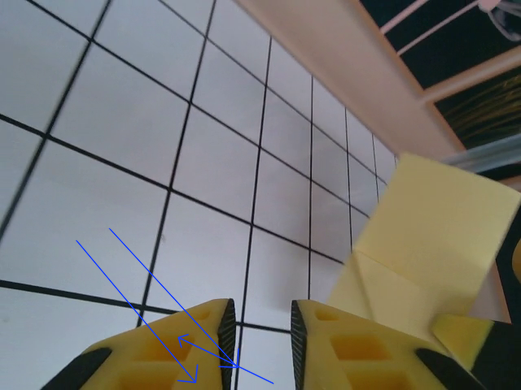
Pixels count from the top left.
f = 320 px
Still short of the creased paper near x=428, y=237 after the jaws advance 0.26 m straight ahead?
nope
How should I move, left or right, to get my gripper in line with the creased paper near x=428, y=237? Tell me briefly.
Hmm, right.
